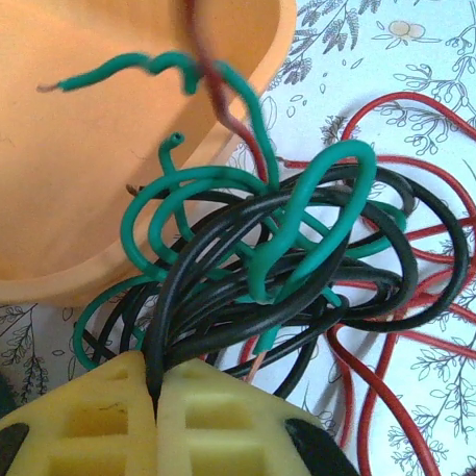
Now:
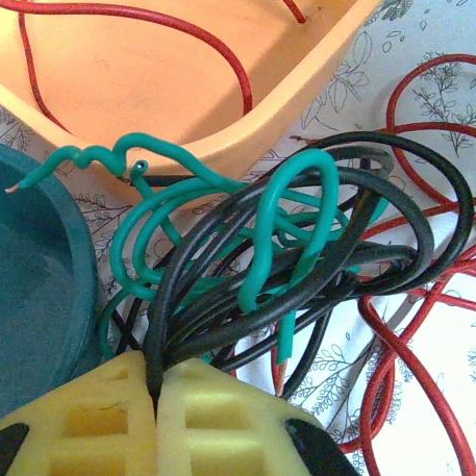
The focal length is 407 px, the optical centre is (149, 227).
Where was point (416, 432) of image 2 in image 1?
out of view
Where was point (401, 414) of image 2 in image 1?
out of view
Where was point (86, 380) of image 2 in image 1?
on the gripper
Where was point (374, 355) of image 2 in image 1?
hidden
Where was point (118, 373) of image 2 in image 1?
on the gripper
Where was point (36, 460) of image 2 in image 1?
on the gripper
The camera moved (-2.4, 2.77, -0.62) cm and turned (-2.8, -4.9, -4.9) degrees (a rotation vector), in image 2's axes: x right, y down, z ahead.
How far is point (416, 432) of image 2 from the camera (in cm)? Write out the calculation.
Match in image 1: out of view, so can't triangulate
Depth by eye ≈ 13.7 cm
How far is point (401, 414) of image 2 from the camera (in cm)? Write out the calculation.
Match in image 1: out of view, so can't triangulate
Depth by eye ≈ 13.9 cm
